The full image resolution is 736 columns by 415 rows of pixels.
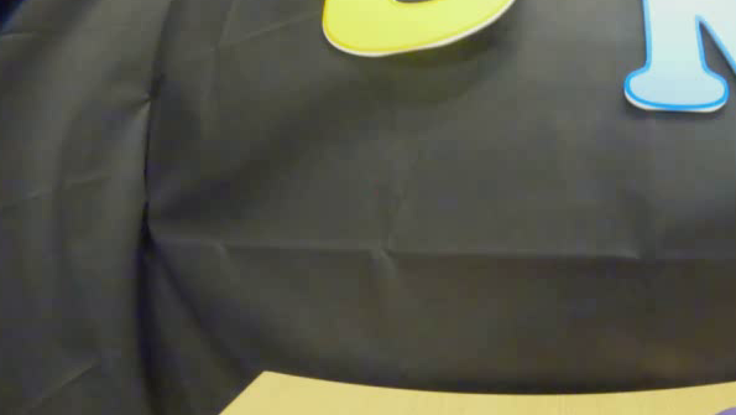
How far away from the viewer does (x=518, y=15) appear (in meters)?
0.434

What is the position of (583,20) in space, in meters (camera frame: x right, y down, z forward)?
(0.234, -0.277, 0.390)

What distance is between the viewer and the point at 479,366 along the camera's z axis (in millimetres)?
490

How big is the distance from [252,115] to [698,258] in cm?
70.4

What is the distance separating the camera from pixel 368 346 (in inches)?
22.80

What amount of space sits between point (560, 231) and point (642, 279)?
122mm

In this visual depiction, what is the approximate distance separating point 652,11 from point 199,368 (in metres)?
1.160

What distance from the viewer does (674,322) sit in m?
0.351

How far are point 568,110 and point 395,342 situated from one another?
1.414ft

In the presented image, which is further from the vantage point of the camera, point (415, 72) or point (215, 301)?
point (215, 301)

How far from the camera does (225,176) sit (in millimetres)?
695

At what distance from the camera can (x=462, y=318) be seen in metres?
0.494

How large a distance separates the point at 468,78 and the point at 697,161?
300 mm

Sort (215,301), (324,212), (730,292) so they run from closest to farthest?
(730,292) < (324,212) < (215,301)

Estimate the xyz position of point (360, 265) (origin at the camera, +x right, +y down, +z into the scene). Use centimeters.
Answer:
(-1.2, 9.2, 56.4)

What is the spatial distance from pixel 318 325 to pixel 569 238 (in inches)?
16.54

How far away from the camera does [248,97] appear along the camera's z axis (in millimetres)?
662

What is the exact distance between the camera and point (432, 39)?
49.5 centimetres

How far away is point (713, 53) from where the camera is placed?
0.986 feet

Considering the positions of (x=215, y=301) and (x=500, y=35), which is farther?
(x=215, y=301)

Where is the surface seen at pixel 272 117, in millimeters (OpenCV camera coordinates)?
(-165, -167, 630)

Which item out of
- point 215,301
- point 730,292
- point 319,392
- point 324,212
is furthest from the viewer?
point 215,301

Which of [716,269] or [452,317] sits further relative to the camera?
[452,317]
